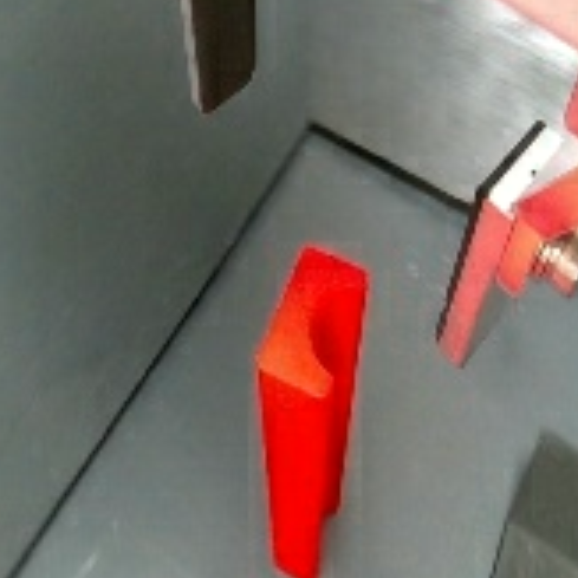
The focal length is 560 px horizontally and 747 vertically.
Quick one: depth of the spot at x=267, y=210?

about 39.2 cm

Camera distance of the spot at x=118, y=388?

about 31.4 cm

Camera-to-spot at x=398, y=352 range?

about 34.1 cm

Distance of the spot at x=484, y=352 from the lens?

about 34.0 cm

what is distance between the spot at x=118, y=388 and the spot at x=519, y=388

about 23.4 cm

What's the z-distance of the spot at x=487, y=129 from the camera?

about 37.5 cm

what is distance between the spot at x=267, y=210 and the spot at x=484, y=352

about 16.1 cm

